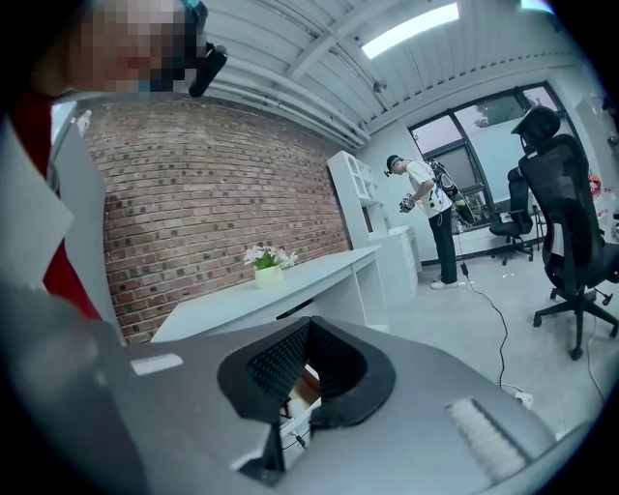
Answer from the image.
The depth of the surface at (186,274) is 67.1 centimeters.
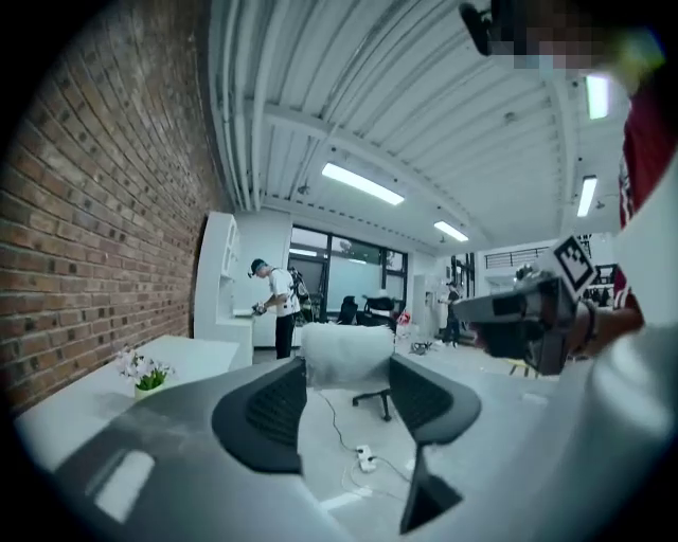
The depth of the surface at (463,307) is 15.5 centimeters.
